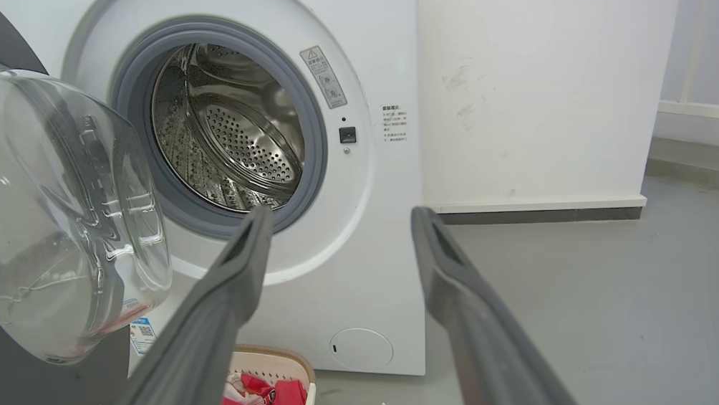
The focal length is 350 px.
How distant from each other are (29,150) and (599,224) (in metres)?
1.285

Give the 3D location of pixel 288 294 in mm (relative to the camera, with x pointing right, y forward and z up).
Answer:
(-121, 593, -154)

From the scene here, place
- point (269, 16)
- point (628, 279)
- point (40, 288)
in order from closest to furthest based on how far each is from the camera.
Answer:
point (40, 288), point (269, 16), point (628, 279)

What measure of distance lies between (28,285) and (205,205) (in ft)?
1.241

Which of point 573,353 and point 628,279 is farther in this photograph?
point 628,279

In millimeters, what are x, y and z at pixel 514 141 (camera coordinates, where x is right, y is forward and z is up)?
(438, 1030, 175)

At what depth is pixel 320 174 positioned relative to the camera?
1.682 ft

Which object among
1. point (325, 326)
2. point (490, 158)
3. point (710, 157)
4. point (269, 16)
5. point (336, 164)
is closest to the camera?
point (269, 16)

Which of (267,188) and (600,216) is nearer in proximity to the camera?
(267,188)

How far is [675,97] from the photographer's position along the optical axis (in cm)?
134.5

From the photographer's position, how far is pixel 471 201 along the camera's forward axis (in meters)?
1.124

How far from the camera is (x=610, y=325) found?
2.467 ft

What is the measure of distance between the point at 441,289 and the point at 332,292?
20.35 inches

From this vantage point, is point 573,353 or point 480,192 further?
point 480,192

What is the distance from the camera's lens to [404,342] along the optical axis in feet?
2.029

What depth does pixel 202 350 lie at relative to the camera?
0.068 m

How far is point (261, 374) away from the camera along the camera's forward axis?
59.4cm

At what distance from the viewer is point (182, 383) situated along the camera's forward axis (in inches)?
2.41

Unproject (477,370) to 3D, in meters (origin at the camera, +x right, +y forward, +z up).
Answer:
(0.022, 0.067, -0.031)

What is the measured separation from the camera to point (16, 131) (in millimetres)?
247

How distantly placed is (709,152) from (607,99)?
723mm

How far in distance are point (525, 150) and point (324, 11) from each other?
82.3 centimetres

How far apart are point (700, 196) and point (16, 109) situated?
1.644 meters
